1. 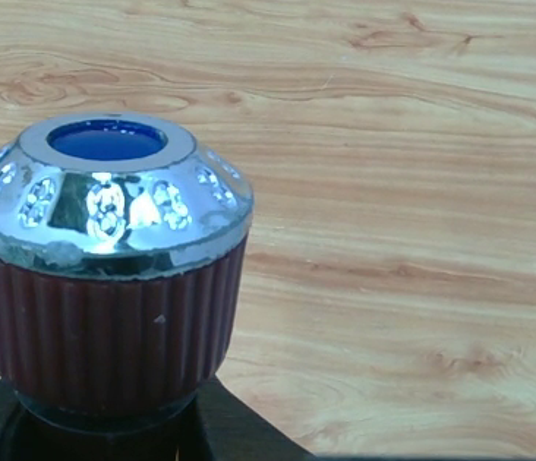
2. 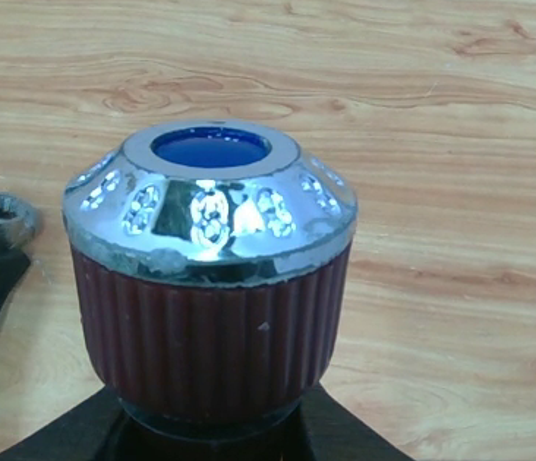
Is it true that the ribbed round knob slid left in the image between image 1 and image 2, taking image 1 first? No.
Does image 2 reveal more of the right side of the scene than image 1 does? No.
